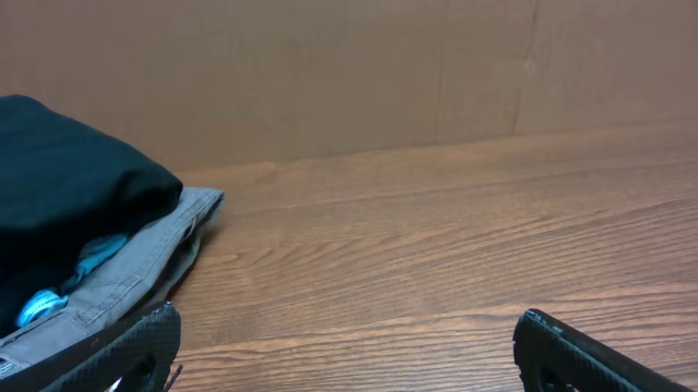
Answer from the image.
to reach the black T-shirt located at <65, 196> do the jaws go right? no
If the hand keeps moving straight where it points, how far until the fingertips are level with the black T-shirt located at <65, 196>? 15.9 centimeters
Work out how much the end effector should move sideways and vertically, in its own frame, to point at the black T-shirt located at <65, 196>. left: 20.7 centimeters, down: 4.0 centimeters
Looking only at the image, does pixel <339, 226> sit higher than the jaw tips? yes
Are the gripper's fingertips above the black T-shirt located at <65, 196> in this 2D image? no
